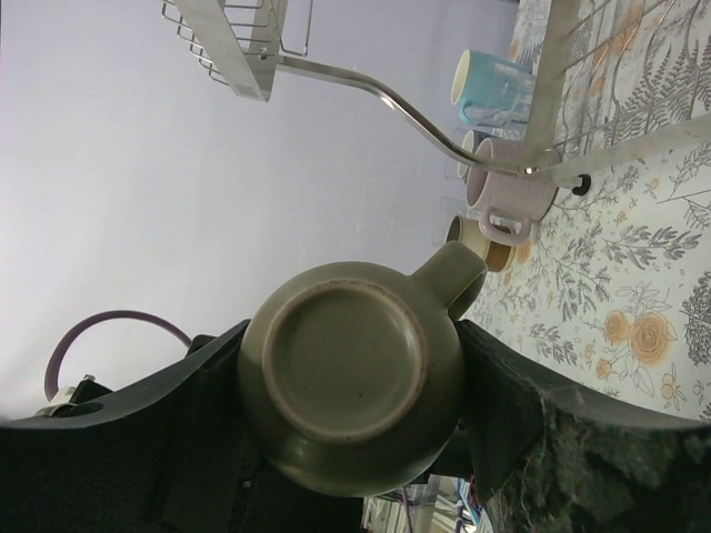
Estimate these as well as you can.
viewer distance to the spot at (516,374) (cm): 9.1
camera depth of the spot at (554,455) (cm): 6.7
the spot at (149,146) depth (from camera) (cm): 82.7
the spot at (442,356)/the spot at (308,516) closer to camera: spot at (442,356)
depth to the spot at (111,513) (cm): 6.1
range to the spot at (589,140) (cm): 46.7
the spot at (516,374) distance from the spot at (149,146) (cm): 89.5
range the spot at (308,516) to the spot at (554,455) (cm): 15.2
